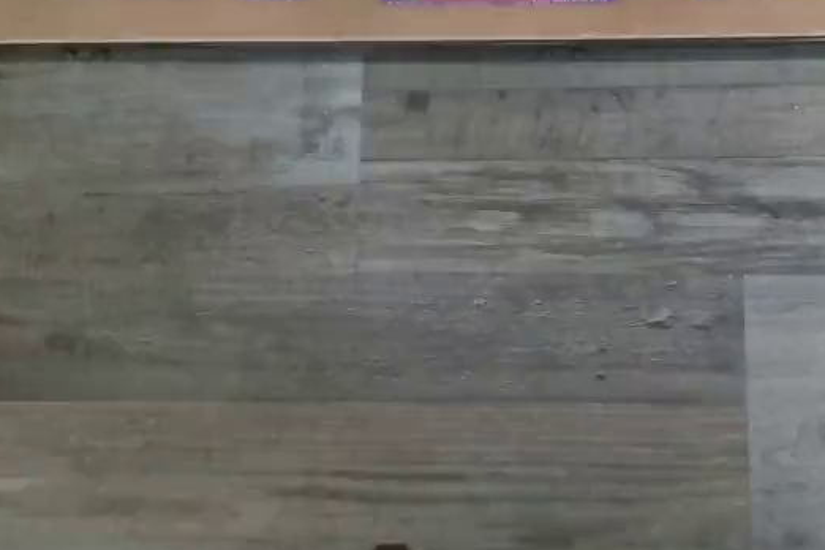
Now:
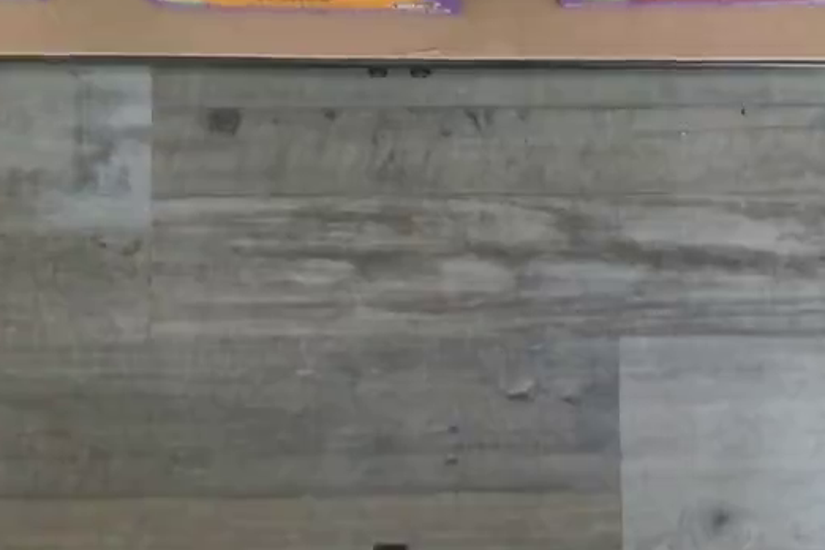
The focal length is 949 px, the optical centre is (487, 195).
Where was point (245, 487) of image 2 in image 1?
[432, 395]
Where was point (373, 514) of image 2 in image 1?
[536, 420]
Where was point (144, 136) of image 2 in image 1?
[355, 113]
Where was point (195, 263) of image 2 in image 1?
[393, 212]
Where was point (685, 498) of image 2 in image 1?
[803, 413]
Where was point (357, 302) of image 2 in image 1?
[522, 245]
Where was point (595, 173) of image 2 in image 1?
[720, 139]
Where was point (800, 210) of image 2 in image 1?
out of view
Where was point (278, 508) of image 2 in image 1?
[459, 412]
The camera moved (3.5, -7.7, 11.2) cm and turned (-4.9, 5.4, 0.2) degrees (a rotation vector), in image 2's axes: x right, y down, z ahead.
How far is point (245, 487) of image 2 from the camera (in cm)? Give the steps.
In image 1: (432, 395)
Lens distortion: small
Without the rotation = (432, 395) rotated by (4.9, -5.4, -0.2) degrees = (343, 313)
Parallax in y = 313 - 487 = -174 px
Pixels from centre = 313 - 195 = 118 px
Depth = (focal length × move down - pixels from centre × move ahead) / parallax = (949 × (-7.7) - 118 × 11.2) / (-174) = (-7307.3 - 1321.6) / (-174) = -8628.9 / (-174) = 49.6 cm
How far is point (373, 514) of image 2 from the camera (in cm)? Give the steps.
In image 1: (536, 420)
Lens distortion: small
Without the rotation = (536, 420) rotated by (4.9, -5.4, -0.2) degrees = (447, 336)
Parallax in y = 336 - 514 = -178 px
Pixels from centre = 336 - 195 = 141 px
Depth = (focal length × move down - pixels from centre × move ahead) / parallax = (949 × (-7.7) - 141 × 11.2) / (-178) = (-7307.3 - 1579.2) / (-178) = -8886.5 / (-178) = 49.9 cm
